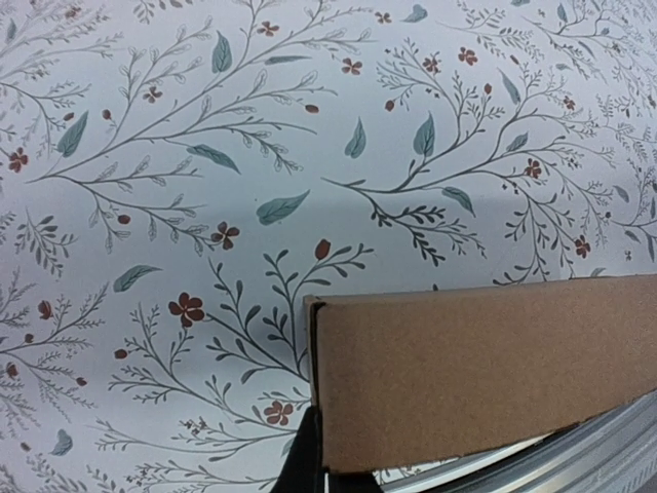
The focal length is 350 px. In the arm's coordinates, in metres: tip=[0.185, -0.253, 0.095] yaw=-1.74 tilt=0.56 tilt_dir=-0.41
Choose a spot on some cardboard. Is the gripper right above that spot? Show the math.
Cardboard: pixel (425, 377)
Where the gripper would land: (326, 422)
Offset right in the picture ≈ 0.022 m
Offset up in the picture ≈ 0.017 m
Picture right, in the arm's axes = (cos(yaw), sin(yaw)) = (cos(-1.74), sin(-1.74)) = (-0.168, -0.986)
Picture up, in the arm's axes = (-sin(yaw), cos(yaw)) = (0.986, -0.168)
Move = offset right × picture right + offset up × picture up = 0.022 × (-0.168, -0.986) + 0.017 × (0.986, -0.168) = (0.013, -0.025) m
Target = tip + move = (0.185, -0.253) + (0.013, -0.025) = (0.198, -0.278) m
Distance to move = √(0.013² + (-0.025)²) = 0.028 m
Lined up (within 0.02 m)? 0.028 ≥ 0.02, so no
